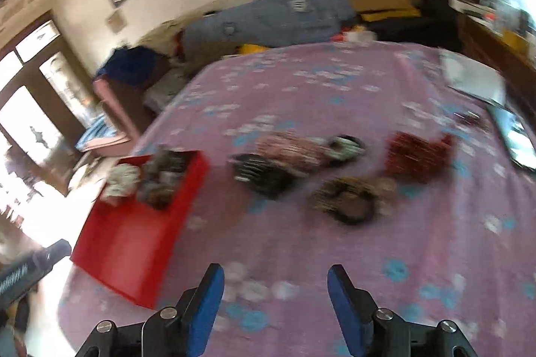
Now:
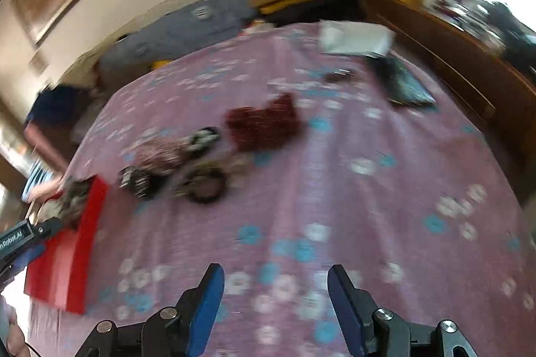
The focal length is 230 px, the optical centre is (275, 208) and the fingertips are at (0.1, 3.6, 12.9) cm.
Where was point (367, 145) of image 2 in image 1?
[497, 204]
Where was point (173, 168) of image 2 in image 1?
[306, 171]
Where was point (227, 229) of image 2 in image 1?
[373, 259]
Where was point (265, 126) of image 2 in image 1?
[428, 161]
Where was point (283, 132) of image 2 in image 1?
[433, 169]
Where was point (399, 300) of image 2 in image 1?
[498, 353]
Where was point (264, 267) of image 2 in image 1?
[410, 307]
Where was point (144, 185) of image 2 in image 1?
[274, 182]
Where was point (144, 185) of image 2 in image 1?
[274, 183]
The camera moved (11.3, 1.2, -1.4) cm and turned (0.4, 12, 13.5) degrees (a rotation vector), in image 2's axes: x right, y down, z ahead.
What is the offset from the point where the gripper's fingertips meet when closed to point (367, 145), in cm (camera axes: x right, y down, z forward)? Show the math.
Same point in image 1: (497, 204)
Lens distortion: too large to triangulate
Estimated depth ≈ 25.3 cm
Right of the camera ≈ 11.0 cm
Down from the camera ≈ -7.5 cm
Offset = (right, down, depth) − fingertips = (11.0, -7.5, 25.3) − (0.1, 3.6, 12.9) = (10.9, -11.1, 12.4) cm
Is that point where the fingertips would close? no
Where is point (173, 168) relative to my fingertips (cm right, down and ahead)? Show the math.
Same point in image 1: (306, 171)
Lens distortion: too large to triangulate
Estimated depth ≈ 29.5 cm
Right of the camera ≈ -14.2 cm
Down from the camera ≈ -5.6 cm
Offset = (right, down, depth) − fingertips = (-14.2, -5.6, 29.5) − (0.1, 3.6, 12.9) = (-14.3, -9.2, 16.6) cm
Is that point where the fingertips would close? no
